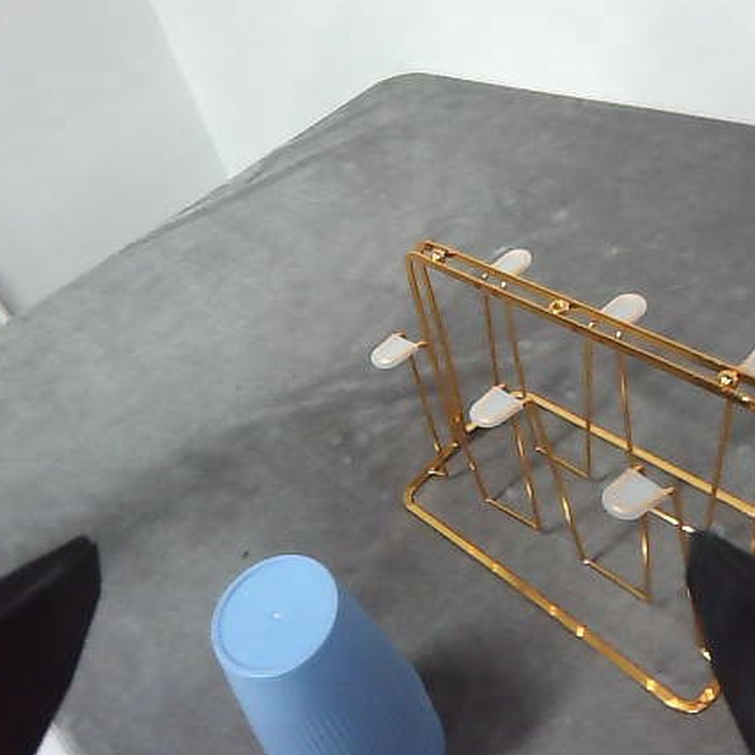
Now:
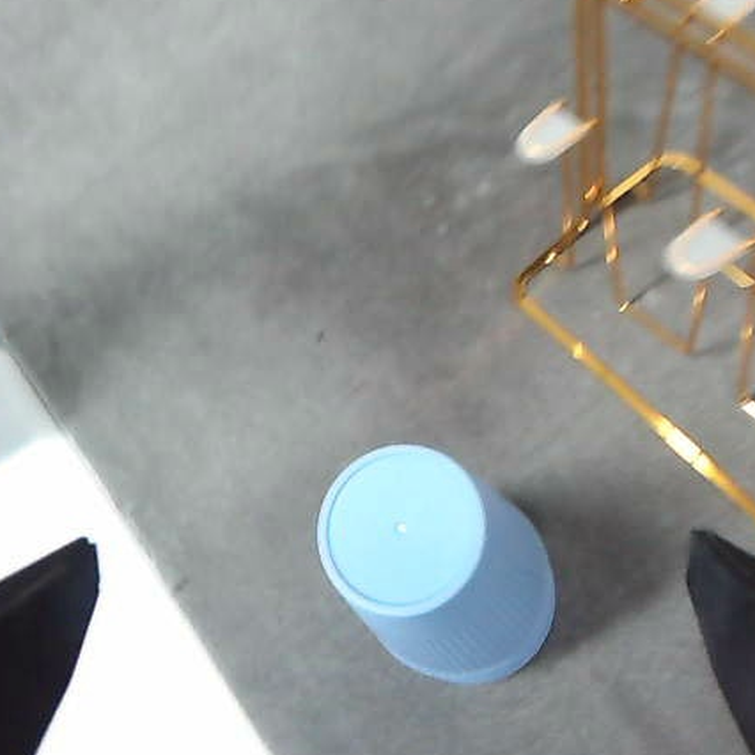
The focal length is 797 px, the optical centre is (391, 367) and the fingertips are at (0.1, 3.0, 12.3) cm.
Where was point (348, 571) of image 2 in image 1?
[233, 650]
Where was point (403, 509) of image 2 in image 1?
[278, 604]
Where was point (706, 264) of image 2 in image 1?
[497, 414]
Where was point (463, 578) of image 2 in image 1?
[318, 643]
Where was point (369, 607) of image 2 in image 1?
[245, 673]
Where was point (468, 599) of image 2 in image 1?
[328, 672]
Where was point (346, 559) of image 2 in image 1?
[233, 642]
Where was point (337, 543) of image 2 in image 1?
[227, 632]
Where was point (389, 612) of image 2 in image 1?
[258, 675]
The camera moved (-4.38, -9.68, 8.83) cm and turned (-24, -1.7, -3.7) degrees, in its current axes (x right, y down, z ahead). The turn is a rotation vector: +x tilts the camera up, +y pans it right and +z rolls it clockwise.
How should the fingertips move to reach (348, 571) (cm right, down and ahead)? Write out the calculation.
Same point in image 1: (233, 650)
Lens distortion: small
Corrected for the turn = (233, 650) rotated by (24, 1.7, 3.7) degrees = (259, 295)
Parallax in y = 295 - 571 = -276 px
Pixels from centre = 295 - 367 = -72 px
Depth = (focal length * move down - pixels from centre * move ahead) / parallax = (797 * (-9.68) - (-72) * 8.83) / (-276) = (-7714.96 - (-635.76)) / (-276) = -7079.2 / (-276) = 25.6 cm
Right of the camera = (x - centre x) * depth / focal length = (348 - 391) * 25.6 / 797 = -1.4 cm
Down from the camera = (y - centre y) * depth / focal length = (571 - 367) * 25.6 / 797 = 6.6 cm
Offset = (right, down, depth) - fingertips = (-1.4, 6.6, 25.6) - (0.1, 3.0, 12.3) = (-1.5, 3.6, 13.3) cm
Would the fingertips close on that exact spot? no
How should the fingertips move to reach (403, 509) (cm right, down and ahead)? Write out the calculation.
Same point in image 1: (278, 604)
Lens distortion: small
Corrected for the turn = (278, 604) rotated by (24, 1.7, 3.7) degrees = (302, 256)
Parallax in y = 256 - 509 = -253 px
Pixels from centre = 256 - 367 = -111 px
Depth = (focal length * move down - pixels from centre * move ahead) / parallax = (797 * (-9.68) - (-111) * 8.83) / (-253) = (-7714.96 - (-980.13)) / (-253) = -6734.83 / (-253) = 26.6 cm
Right of the camera = (x - centre x) * depth / focal length = (403 - 391) * 26.6 / 797 = 0.4 cm
Down from the camera = (y - centre y) * depth / focal length = (509 - 367) * 26.6 / 797 = 4.7 cm
Offset = (right, down, depth) - fingertips = (0.4, 4.7, 26.6) - (0.1, 3.0, 12.3) = (0.3, 1.7, 14.3) cm
Would the fingertips close on that exact spot? no
